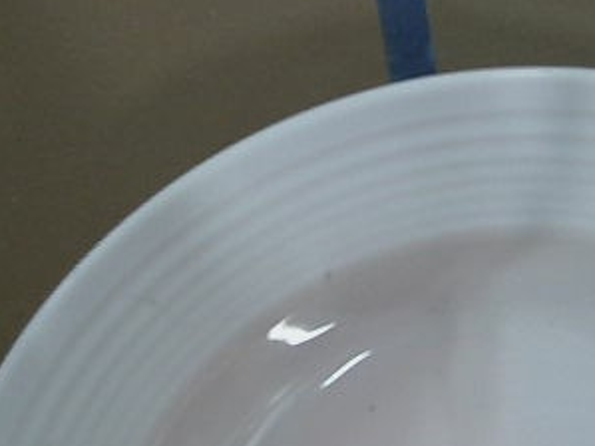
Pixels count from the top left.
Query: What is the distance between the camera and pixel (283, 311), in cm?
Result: 17.3 cm.
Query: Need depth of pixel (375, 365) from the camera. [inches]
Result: 7.3 in.
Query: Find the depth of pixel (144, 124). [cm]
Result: 19.7 cm.
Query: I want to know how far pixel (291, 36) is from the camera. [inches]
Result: 7.6 in.
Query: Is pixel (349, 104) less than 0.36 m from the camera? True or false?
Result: True.
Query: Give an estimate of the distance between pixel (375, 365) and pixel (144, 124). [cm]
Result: 7.0 cm.
